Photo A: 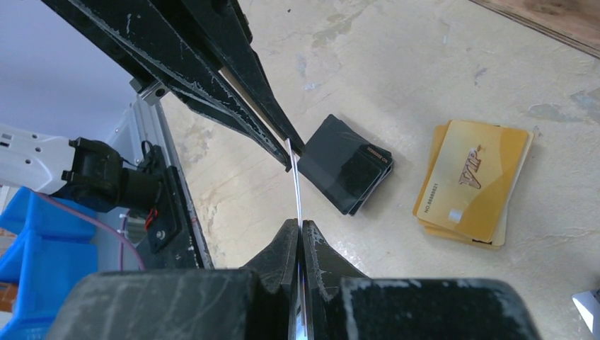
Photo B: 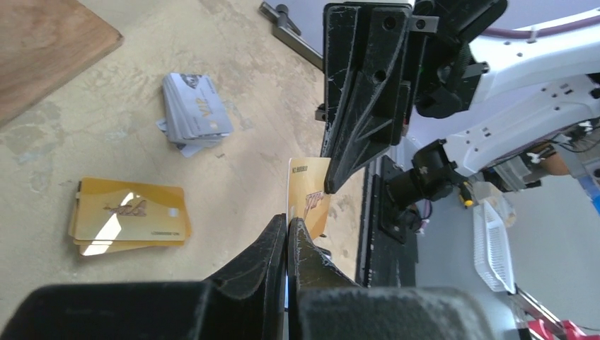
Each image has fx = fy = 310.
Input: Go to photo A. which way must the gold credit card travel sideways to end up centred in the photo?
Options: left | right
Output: left
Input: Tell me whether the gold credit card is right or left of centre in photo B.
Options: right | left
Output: left
